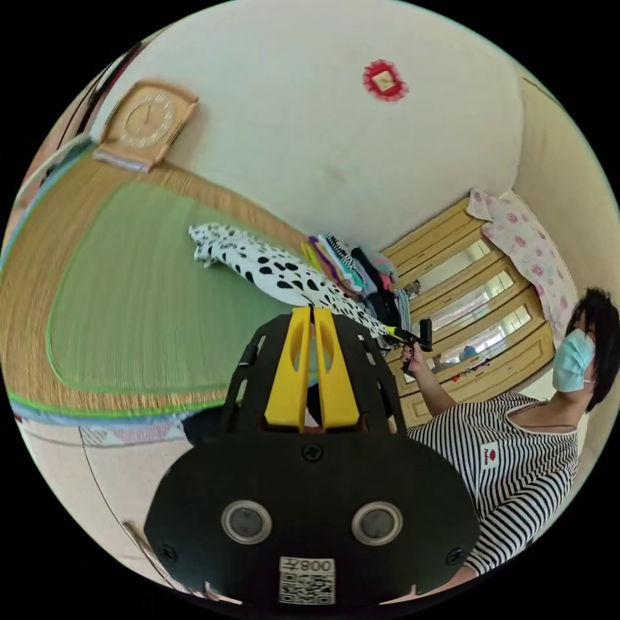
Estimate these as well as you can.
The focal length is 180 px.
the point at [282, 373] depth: 8 cm.
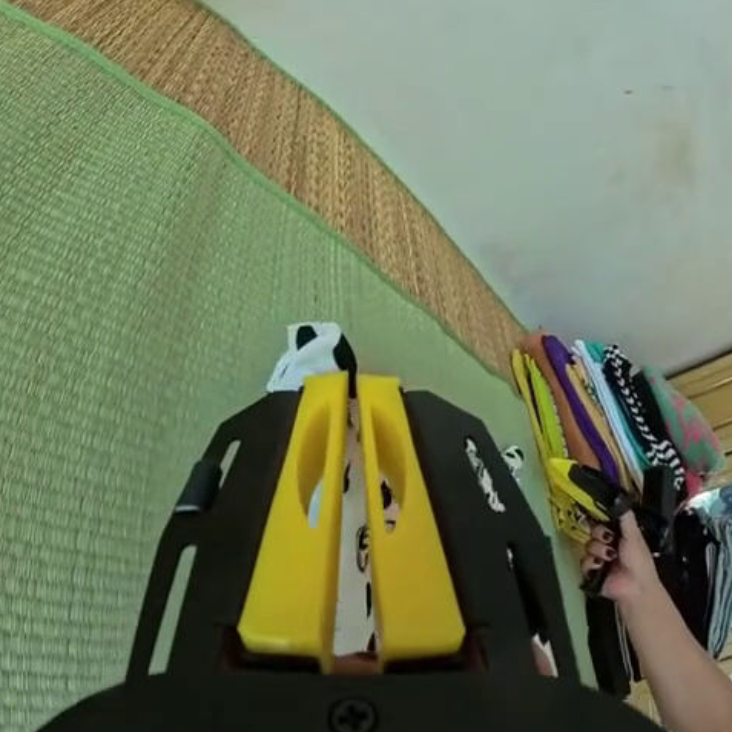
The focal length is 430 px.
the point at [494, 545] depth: 7 cm.
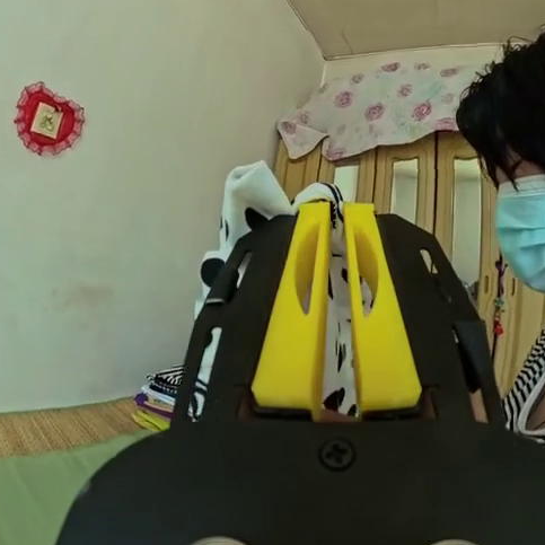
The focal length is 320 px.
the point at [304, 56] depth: 210 cm.
